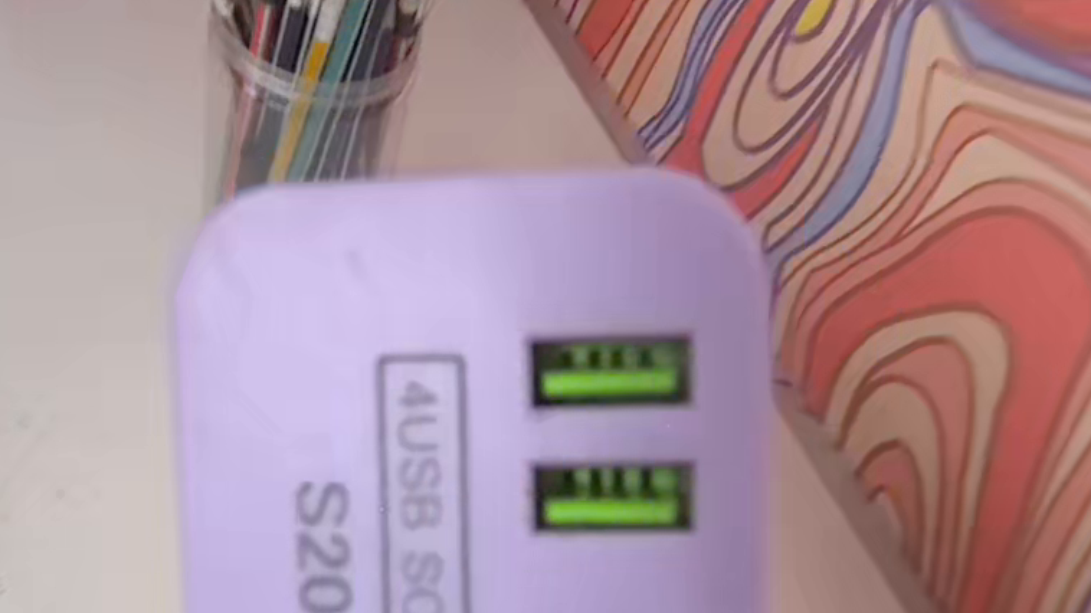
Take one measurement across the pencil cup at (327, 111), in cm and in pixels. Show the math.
Physical size ≈ 7.8 cm
Edge pixels: (207, 109), (399, 113)
Size in pixels = sqrt((399 - 207)^2 + (113 - 109)^2) = 192 px
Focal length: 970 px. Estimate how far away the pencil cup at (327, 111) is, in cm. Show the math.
Distance = focal length * physical size / size in pixels = 970 * 7.8 / 192 = 39.4 cm
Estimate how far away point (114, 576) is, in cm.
39.8
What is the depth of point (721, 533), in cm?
8.2
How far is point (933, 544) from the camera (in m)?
0.53
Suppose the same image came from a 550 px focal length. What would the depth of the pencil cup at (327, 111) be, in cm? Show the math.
Distance = focal length * physical size / size in pixels = 550 * 7.8 / 192 = 22.3 cm
